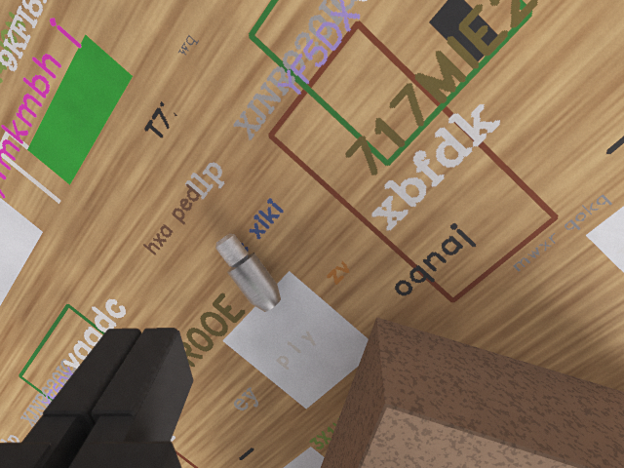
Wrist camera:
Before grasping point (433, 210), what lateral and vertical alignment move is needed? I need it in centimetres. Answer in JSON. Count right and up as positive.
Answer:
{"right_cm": 10.1, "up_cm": 2.4}
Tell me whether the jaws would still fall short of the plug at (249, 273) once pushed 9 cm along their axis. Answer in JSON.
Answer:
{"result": false}
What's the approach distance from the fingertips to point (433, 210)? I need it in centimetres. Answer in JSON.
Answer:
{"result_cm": 5.9}
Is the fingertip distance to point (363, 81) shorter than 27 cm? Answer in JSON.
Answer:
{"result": true}
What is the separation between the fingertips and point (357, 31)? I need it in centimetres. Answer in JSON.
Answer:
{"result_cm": 13.6}
